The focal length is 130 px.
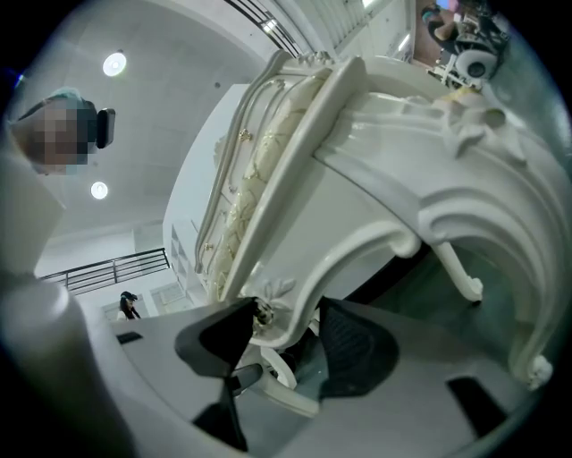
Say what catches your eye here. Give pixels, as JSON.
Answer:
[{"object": "seat rail", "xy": [357, 178]}]

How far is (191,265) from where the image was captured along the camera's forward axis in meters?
1.300

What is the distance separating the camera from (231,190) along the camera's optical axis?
15.68 inches

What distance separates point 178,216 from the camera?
6.125 ft

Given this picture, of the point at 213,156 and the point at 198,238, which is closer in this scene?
the point at 198,238

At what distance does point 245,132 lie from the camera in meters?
0.291

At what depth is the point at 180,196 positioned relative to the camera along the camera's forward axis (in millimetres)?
1770

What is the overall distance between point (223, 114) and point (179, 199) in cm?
153.2

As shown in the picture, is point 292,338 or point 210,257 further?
point 210,257

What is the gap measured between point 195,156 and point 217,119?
1.916 feet

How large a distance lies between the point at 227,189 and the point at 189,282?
168.6cm

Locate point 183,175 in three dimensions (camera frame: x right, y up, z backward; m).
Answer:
(-1.567, 0.795, -1.649)

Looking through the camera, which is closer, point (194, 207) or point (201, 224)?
point (201, 224)

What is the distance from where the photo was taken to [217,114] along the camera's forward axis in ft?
3.513

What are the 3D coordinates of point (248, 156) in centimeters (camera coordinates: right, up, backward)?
(-10.4, 19.4, -32.7)

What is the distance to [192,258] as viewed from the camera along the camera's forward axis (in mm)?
1229

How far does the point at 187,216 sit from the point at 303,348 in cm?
201.4

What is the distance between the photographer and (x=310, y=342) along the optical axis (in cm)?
70.3
